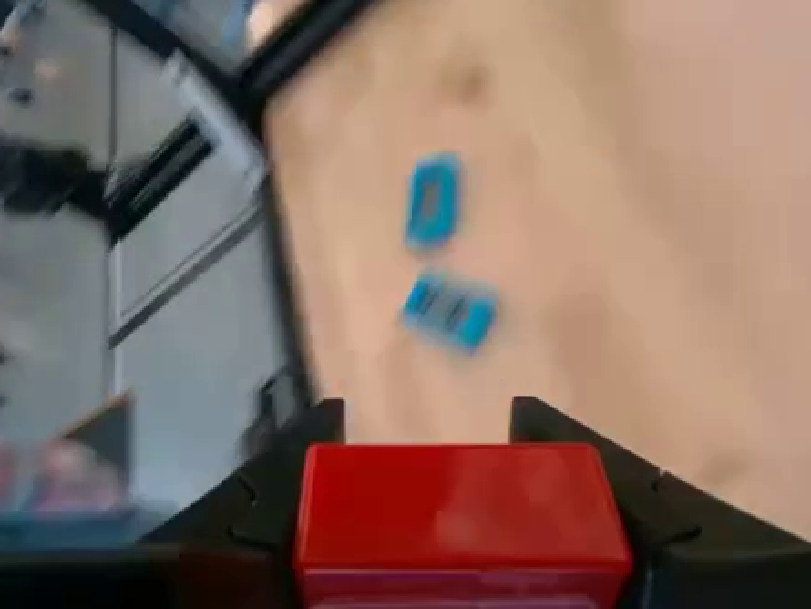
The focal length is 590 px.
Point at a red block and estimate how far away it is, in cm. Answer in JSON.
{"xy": [461, 553], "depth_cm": 5.9}
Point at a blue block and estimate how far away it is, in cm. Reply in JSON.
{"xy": [432, 216], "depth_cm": 45.1}
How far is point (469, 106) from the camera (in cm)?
47.5
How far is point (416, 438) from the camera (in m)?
0.41
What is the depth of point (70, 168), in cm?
74.1
